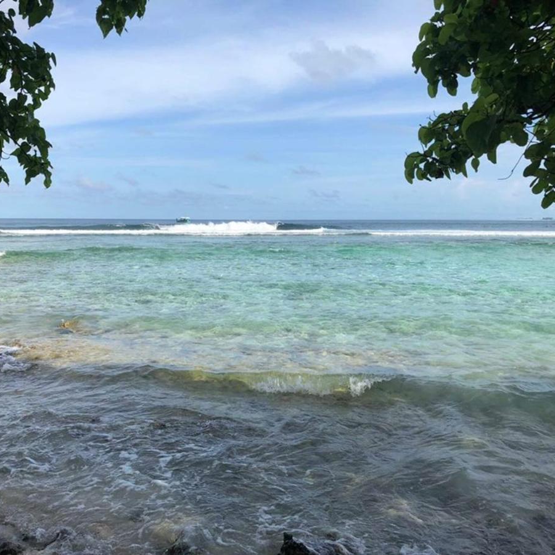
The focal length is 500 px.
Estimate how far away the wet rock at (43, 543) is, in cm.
379.7
